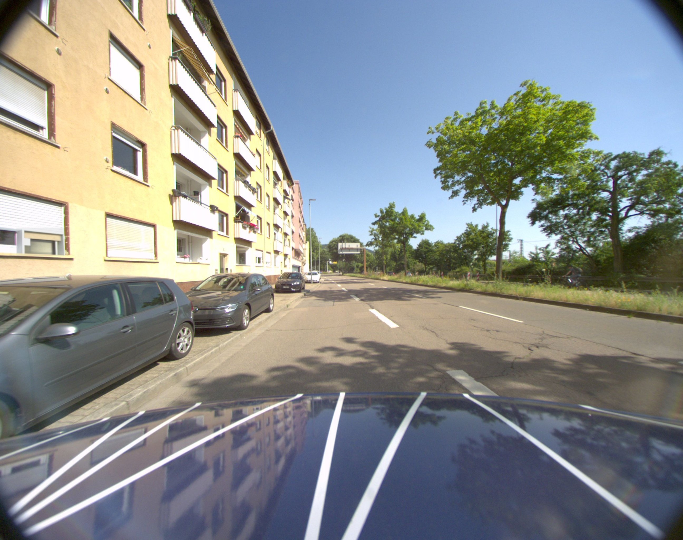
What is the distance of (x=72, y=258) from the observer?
6.26m

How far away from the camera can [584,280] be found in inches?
657

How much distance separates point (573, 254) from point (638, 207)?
6.24 metres

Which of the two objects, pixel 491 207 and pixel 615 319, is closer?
pixel 615 319

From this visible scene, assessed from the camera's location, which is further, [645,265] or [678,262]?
[645,265]

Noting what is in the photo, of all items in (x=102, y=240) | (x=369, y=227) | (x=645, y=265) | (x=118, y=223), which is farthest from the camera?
(x=369, y=227)

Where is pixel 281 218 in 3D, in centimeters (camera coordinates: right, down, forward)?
(-703, -619, 2752)

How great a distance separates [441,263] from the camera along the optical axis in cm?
5008

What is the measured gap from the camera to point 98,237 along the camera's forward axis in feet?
22.7

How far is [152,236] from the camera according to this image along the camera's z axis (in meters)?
8.93

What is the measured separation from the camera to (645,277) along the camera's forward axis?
19342 mm

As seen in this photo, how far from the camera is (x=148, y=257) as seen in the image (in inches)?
346

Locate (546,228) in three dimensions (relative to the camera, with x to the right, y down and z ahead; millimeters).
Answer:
(20221, -4337, 23829)

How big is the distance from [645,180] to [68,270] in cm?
2930

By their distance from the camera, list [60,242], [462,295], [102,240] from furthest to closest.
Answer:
1. [462,295]
2. [102,240]
3. [60,242]

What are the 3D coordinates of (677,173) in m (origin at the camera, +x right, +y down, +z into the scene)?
(22.40, -6.63, 16.04)

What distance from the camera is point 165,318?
3.83 metres

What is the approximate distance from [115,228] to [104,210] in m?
0.63

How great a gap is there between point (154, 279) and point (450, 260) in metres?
47.8

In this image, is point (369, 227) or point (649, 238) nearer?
point (649, 238)

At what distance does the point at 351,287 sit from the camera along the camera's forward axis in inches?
883

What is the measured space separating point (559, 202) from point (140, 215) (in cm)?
2858

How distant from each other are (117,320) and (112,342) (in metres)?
0.33
